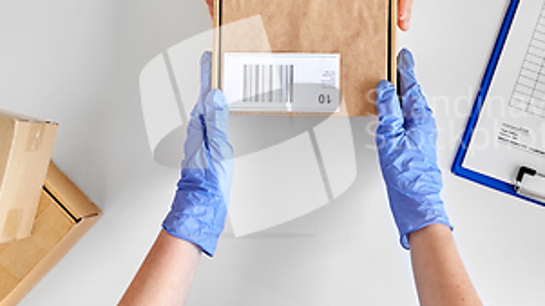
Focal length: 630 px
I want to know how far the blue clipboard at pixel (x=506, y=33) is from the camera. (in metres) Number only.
0.661
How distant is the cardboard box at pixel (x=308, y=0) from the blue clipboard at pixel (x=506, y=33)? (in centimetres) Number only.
23.4
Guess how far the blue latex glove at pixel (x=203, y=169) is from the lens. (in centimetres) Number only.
61.0
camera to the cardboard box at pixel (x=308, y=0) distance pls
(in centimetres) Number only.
53.8
